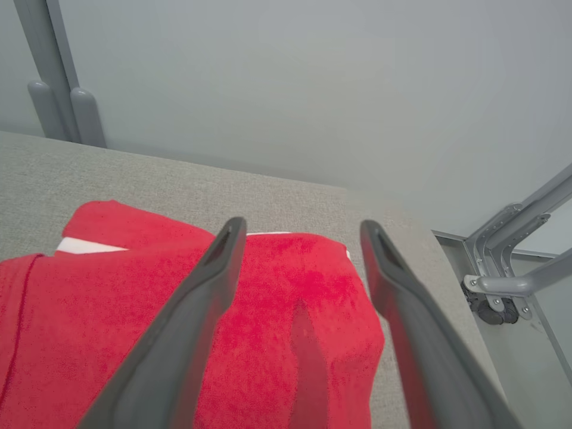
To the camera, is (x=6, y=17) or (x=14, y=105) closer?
(x=6, y=17)

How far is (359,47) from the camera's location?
18.50 inches

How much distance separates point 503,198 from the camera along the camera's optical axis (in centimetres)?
74.6

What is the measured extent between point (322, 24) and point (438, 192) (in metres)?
0.499

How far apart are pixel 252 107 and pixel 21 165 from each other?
375mm

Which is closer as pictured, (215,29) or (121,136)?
(215,29)

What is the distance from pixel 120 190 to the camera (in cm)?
27.4

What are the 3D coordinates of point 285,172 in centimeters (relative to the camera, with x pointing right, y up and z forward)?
(-0.2, 9.7, 68.2)

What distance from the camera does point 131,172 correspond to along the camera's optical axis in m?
0.298

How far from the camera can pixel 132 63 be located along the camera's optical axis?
0.499 metres

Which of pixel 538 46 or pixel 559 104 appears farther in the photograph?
pixel 559 104

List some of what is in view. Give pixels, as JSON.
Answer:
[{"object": "garment", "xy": [109, 318]}]

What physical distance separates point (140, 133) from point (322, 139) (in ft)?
1.220

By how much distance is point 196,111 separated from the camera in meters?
0.568

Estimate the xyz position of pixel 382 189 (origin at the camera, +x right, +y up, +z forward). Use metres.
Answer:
(0.241, 0.063, 0.719)

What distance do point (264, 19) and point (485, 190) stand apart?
2.162 feet

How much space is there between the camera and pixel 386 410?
0.682 ft

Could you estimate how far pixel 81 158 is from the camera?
29.3cm
